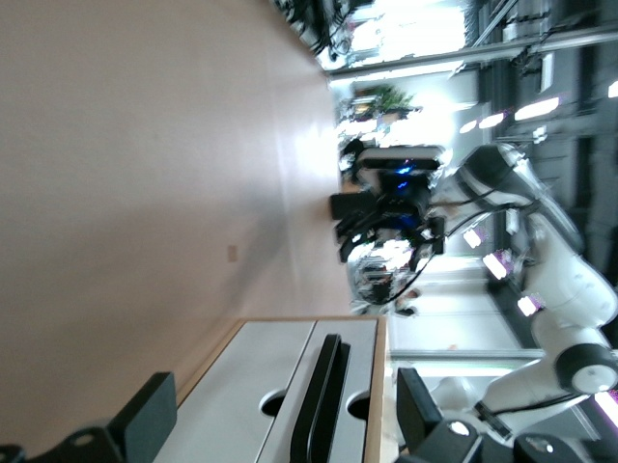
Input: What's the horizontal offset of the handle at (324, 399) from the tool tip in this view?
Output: right by 22 millimetres
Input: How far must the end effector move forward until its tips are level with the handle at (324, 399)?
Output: around 168 millimetres
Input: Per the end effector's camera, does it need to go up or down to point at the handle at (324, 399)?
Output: down
